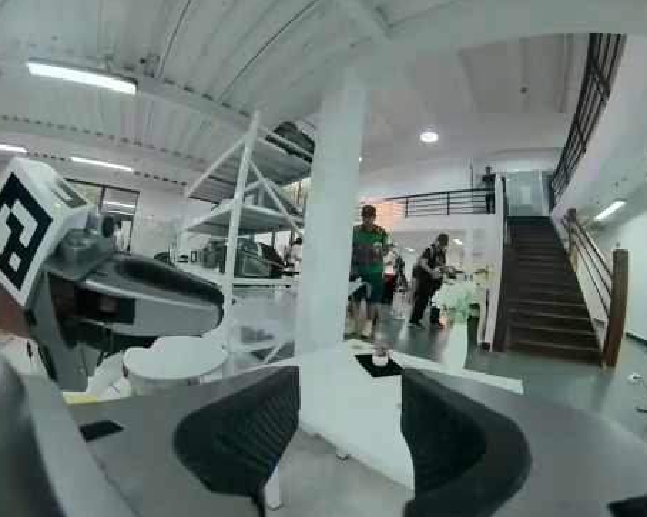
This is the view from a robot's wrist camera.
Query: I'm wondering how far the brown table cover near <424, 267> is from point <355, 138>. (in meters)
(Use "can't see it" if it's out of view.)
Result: can't see it
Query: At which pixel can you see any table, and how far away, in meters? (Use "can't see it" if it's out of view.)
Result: <348, 429>, 0.4 m
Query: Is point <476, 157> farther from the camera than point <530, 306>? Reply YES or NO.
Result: YES
